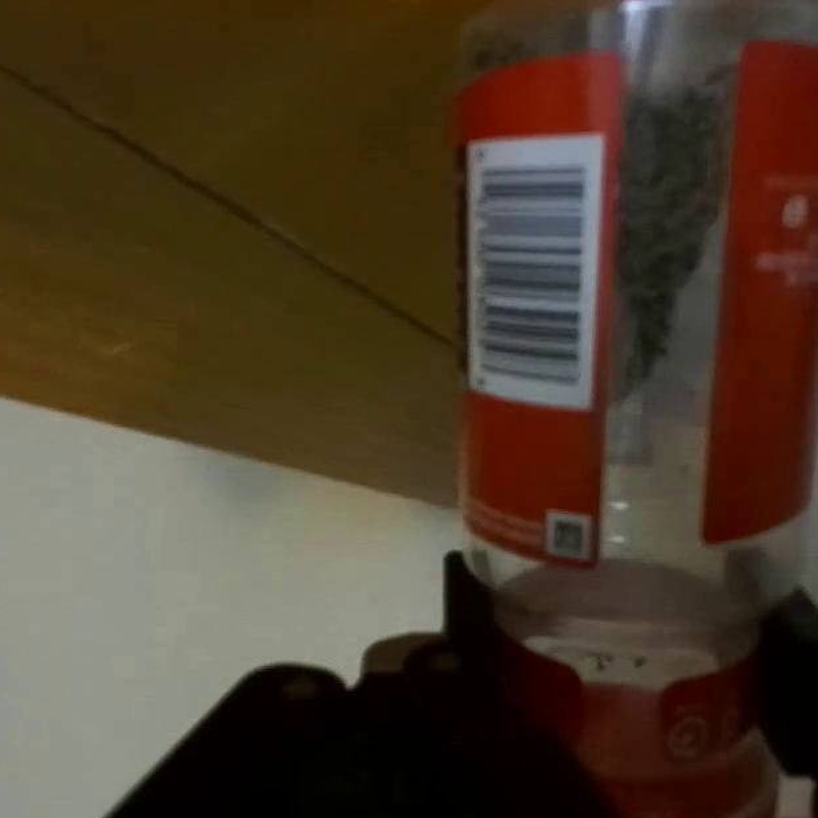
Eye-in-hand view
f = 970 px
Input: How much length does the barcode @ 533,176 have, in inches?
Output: The estimated length of the barcode @ 533,176 is 1.3 in.
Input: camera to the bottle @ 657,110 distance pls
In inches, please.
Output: In this image, the depth of the bottle @ 657,110 is roughly 4.4 in.
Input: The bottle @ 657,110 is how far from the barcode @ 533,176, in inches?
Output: The distance from the barcode @ 533,176 to the bottle @ 657,110 is 0.6 in.
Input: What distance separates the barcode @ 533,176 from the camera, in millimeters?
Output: The barcode @ 533,176 is at a depth of 119 mm.
